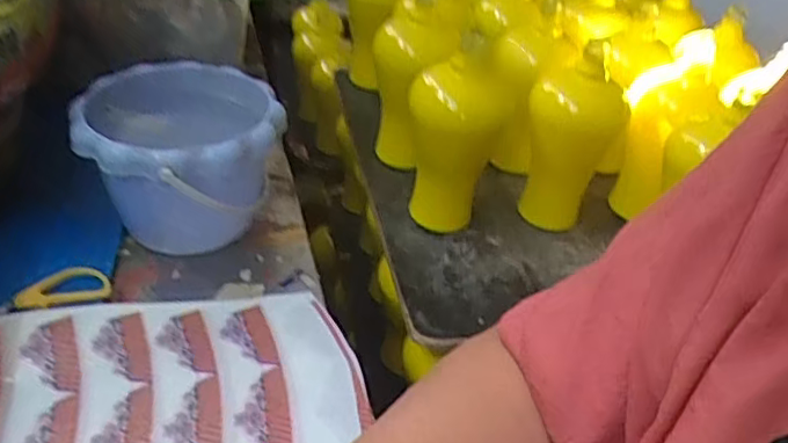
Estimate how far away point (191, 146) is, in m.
0.50
